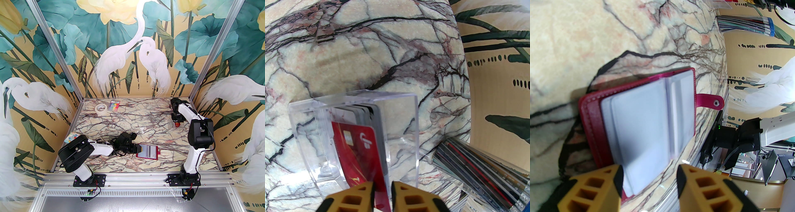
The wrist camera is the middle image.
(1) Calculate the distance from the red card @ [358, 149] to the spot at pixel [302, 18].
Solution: about 15.3 cm
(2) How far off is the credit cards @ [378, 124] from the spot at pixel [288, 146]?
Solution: about 12.7 cm
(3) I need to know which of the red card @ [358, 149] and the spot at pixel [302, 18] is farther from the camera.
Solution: the spot at pixel [302, 18]
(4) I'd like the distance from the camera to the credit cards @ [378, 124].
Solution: about 8.3 cm
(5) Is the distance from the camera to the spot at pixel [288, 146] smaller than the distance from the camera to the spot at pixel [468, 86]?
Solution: yes
